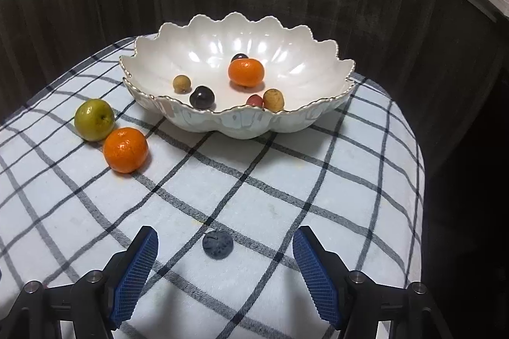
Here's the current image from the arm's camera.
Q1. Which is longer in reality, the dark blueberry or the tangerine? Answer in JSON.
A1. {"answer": "tangerine"}

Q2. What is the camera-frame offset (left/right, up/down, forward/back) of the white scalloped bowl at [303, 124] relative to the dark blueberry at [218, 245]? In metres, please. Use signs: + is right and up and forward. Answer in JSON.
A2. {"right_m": 0.075, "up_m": 0.093, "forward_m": 0.044}

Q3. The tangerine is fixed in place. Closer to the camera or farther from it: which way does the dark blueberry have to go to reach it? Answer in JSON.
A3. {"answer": "farther"}

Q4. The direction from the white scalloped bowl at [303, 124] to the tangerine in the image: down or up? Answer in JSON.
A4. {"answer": "up"}

